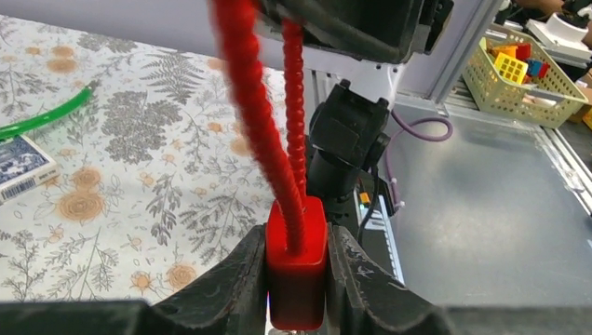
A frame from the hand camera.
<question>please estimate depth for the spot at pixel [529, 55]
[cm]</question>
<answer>94 cm</answer>
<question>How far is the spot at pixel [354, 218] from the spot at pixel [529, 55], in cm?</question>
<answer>73 cm</answer>
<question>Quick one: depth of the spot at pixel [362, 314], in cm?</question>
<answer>7 cm</answer>
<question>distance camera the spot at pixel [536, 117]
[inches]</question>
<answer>33 in</answer>
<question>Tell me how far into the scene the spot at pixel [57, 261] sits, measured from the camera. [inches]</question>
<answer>15 in</answer>
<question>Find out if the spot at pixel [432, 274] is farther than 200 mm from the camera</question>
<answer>yes</answer>
